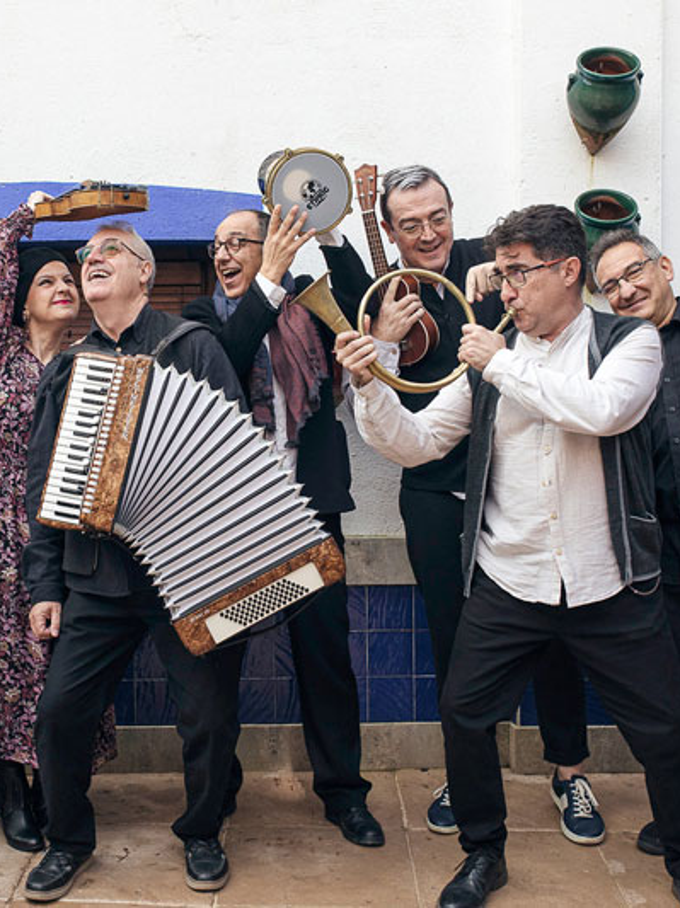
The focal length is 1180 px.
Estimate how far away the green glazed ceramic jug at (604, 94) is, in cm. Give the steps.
Endpoints: (593, 47), (593, 156)
True span ≈ 39.0 cm
Span in pixels = 156 − 47 = 109 px
Depth = focal length × true span ÷ span in pixels = 1180 × 39.0 ÷ 109 = 422.2 cm
